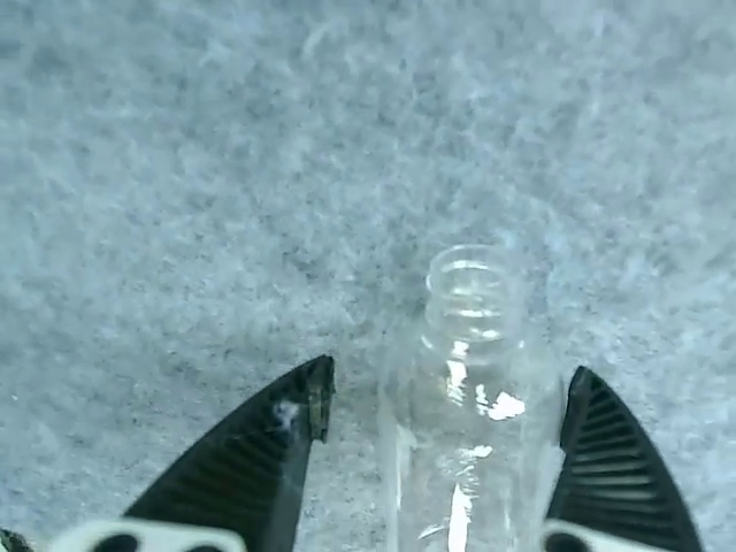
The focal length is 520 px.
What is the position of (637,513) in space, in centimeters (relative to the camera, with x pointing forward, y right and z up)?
(7.8, 3.8, -3.5)

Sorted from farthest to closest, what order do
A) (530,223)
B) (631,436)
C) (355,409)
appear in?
(355,409), (530,223), (631,436)

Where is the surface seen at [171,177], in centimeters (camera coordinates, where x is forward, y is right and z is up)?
(12.4, -5.0, 2.4)

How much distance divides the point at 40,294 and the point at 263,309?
0.064 metres

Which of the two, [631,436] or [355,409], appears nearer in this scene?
[631,436]

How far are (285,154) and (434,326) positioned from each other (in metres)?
0.054

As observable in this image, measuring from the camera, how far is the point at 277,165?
0.390 ft

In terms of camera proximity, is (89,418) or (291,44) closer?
(291,44)

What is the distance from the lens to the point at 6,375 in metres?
0.163

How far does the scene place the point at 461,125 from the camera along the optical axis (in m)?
0.110

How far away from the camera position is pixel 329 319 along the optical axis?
0.138 metres

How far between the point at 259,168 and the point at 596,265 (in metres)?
0.082

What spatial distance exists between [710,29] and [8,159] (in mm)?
156

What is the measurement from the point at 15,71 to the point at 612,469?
14.7 cm

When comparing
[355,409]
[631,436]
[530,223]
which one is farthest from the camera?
[355,409]

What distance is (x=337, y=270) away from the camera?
0.130 meters

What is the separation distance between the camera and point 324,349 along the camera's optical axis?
0.468 feet

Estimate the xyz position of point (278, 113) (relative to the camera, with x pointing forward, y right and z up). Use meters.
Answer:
(0.113, -0.022, 0.036)

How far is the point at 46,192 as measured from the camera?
0.130 m

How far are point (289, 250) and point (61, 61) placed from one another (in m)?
0.064

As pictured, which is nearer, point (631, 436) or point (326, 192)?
point (631, 436)

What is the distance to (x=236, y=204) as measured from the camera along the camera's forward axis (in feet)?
0.410

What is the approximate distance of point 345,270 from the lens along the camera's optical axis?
0.130 meters
